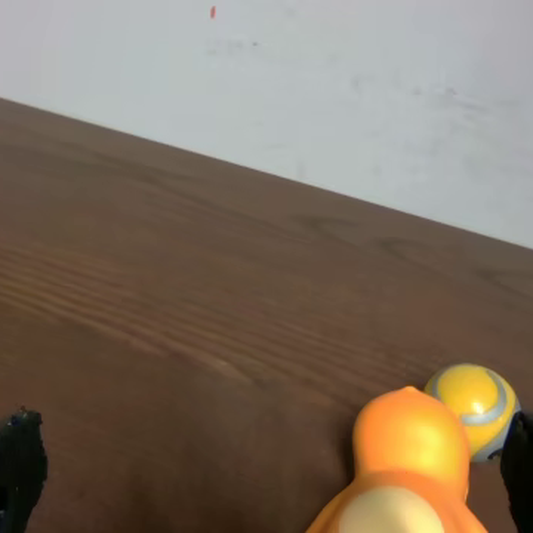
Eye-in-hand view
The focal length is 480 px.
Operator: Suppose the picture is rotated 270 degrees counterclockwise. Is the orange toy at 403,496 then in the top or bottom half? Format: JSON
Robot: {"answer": "bottom"}
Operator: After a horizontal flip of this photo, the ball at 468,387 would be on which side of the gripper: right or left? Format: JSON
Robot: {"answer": "left"}
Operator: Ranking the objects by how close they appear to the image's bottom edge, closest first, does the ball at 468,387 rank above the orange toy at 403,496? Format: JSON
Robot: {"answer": "no"}
